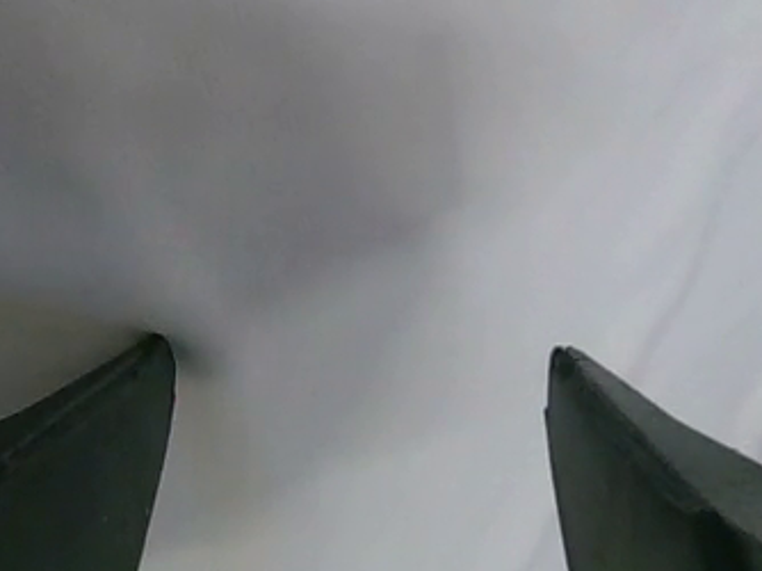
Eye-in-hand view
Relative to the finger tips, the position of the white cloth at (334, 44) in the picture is higher.
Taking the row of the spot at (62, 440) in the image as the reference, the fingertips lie above it.
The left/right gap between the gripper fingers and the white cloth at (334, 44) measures 0.3 cm to the left.
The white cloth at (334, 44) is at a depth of 14.3 cm.
